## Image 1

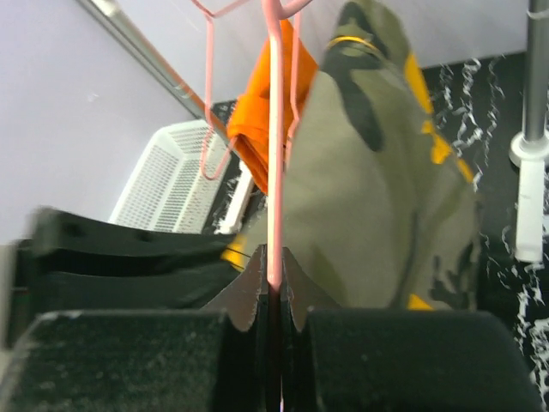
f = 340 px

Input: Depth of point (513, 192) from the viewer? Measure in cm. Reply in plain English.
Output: 51.1 centimetres, roughly.
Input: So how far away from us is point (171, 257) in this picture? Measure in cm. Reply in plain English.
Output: I'd say 16.9 centimetres.
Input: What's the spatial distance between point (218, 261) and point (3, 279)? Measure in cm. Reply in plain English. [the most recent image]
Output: About 9.3 centimetres.
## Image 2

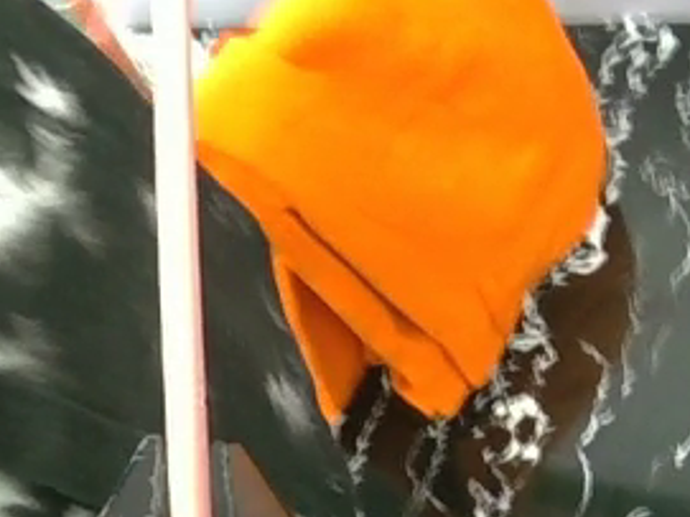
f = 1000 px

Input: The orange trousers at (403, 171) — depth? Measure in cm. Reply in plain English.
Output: About 52.4 centimetres.
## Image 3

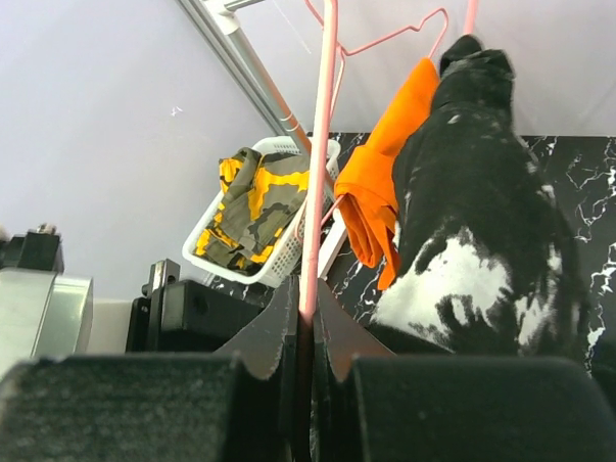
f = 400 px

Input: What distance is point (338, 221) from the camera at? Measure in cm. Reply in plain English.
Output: Around 80.6 centimetres.
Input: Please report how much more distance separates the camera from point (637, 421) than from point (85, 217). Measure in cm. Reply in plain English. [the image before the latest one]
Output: Around 36.7 centimetres, I think.
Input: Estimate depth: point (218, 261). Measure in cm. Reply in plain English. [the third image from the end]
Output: About 18.1 centimetres.
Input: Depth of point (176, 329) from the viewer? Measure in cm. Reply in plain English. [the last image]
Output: Estimated at 15.5 centimetres.
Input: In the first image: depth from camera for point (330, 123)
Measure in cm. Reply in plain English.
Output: Somewhere near 20.3 centimetres.
